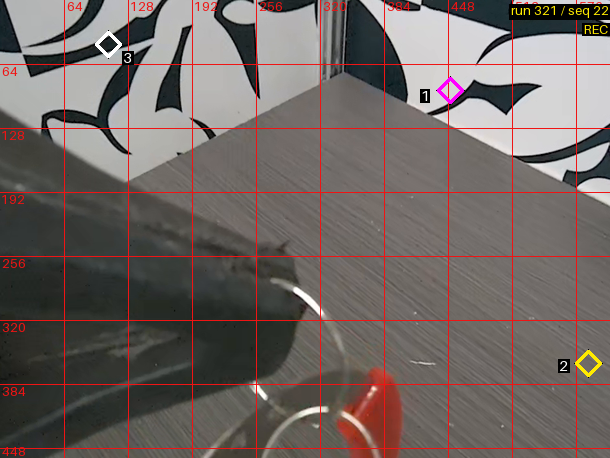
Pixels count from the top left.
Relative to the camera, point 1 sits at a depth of 32.1 inches.
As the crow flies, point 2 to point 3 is 25.0 inches.
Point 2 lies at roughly 19.6 inches from the camera.
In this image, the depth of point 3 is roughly 27.4 inches.
